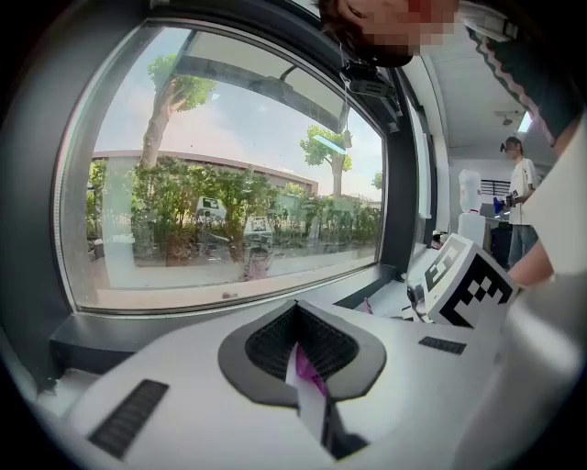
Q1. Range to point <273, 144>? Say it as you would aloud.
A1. two hundred thirty-eight millimetres

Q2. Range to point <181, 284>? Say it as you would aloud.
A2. one hundred eighty-three millimetres

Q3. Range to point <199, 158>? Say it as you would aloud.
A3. one hundred seventy-seven millimetres

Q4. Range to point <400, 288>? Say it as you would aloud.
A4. three hundred ninety-nine millimetres

